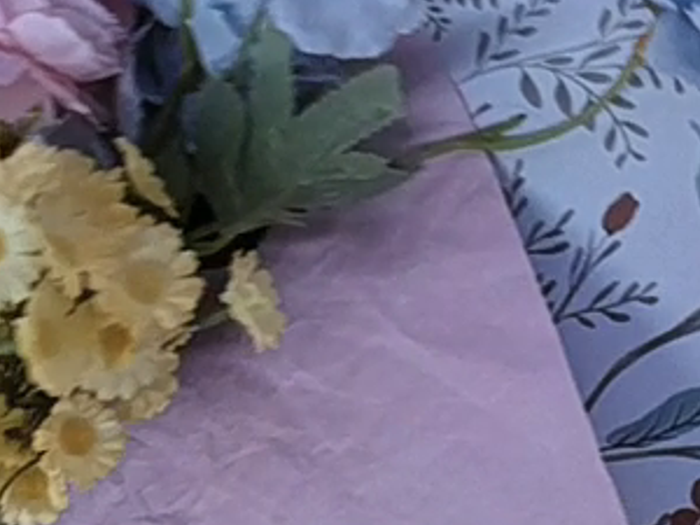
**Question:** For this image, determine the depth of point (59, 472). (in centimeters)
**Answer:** 16.1 centimeters.

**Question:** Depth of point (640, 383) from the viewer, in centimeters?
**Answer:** 15.6 centimeters.

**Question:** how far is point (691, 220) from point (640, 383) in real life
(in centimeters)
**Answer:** 3.6 centimeters.

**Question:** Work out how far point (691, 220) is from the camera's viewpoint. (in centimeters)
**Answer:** 15.8 centimeters.

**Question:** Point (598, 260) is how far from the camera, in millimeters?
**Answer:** 167 millimeters.

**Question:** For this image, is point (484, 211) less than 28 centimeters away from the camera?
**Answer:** Yes.

